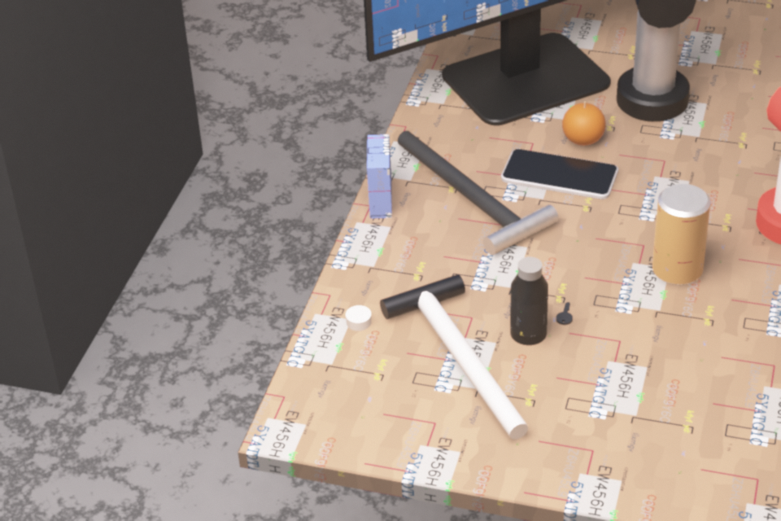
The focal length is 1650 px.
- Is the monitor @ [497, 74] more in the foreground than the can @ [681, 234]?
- no
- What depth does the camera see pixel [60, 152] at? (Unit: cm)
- approx. 315 centimetres
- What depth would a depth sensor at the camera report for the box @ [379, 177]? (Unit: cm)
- approx. 223 centimetres
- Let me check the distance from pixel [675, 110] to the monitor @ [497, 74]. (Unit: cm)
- approx. 28 centimetres
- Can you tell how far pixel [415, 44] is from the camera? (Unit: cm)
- approx. 237 centimetres
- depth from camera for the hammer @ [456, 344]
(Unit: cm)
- approx. 205 centimetres
